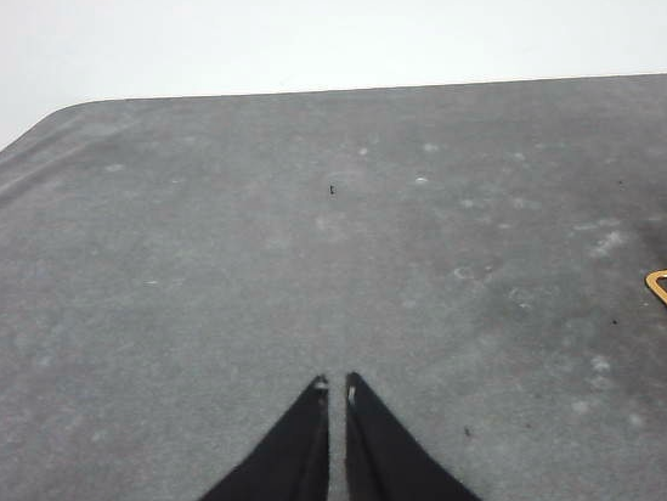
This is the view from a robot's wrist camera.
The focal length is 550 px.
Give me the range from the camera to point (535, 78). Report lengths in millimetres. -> 700 millimetres
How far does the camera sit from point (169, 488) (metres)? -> 0.240 metres
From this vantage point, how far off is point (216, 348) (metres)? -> 0.314 metres
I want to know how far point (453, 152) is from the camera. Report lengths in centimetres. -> 52.4 centimetres
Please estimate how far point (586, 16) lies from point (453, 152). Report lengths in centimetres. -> 29.6 centimetres
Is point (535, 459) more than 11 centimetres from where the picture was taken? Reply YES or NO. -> YES
